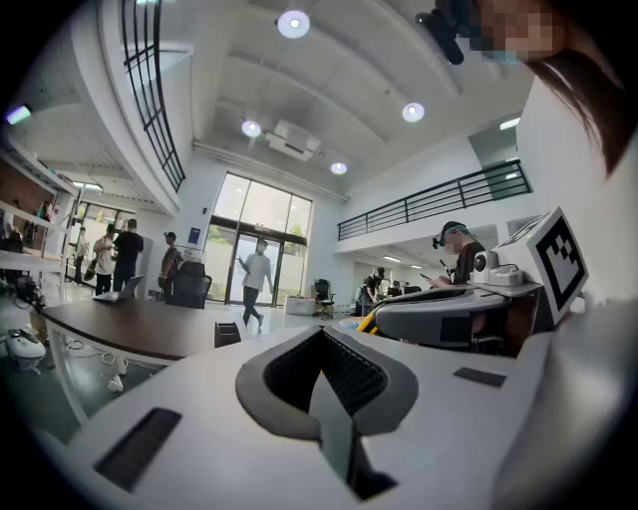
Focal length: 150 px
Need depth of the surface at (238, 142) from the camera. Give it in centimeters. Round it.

around 386cm

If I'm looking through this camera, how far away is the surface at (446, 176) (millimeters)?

around 2762mm

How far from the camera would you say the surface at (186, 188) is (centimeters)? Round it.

around 313cm

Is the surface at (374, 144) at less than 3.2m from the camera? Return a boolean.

false

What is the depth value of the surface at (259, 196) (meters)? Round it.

around 4.64m

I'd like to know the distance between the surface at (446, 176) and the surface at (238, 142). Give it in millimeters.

around 6023mm

